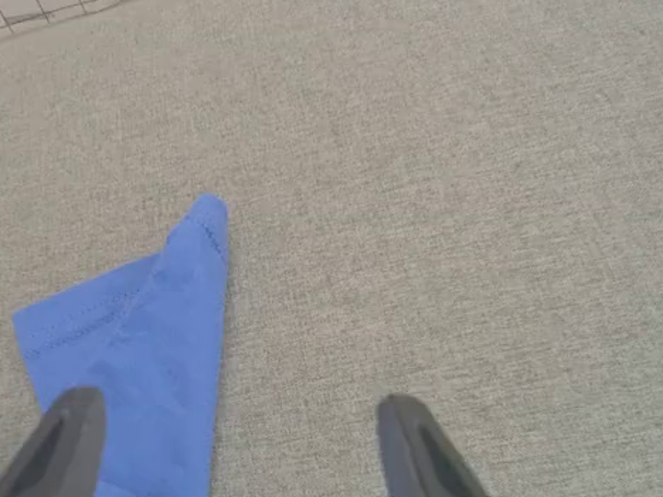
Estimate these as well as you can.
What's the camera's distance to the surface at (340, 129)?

11.5 in, roughly.

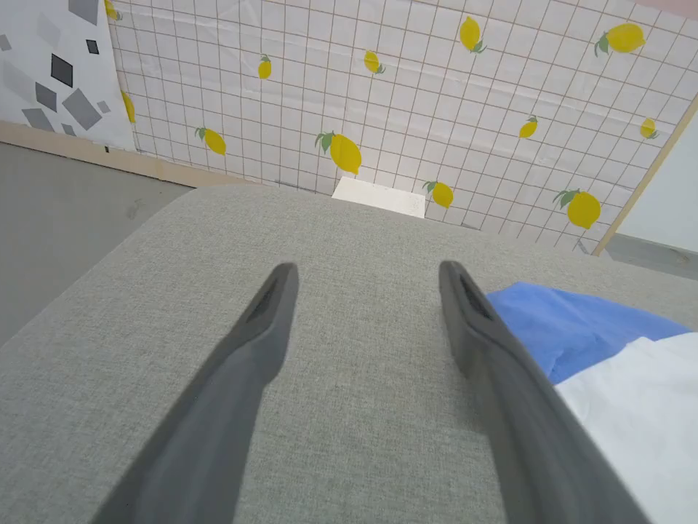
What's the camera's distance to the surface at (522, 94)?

28.0 in, roughly.

